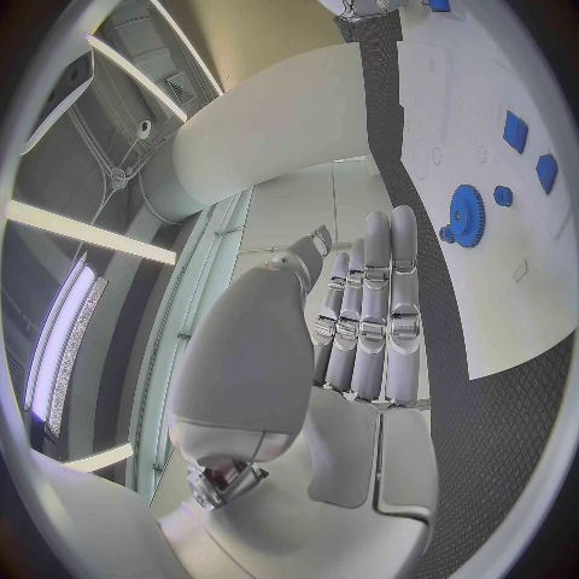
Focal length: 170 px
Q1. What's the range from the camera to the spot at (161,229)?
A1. roughly 1.54 metres

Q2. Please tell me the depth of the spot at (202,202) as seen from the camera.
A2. roughly 1.50 metres

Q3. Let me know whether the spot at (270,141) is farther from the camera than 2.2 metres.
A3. nope

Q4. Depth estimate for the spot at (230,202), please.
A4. roughly 2.12 metres

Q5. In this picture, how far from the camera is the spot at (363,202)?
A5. roughly 1.29 metres

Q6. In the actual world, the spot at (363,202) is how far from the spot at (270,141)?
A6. roughly 0.87 metres

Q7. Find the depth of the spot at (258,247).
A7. roughly 1.40 metres

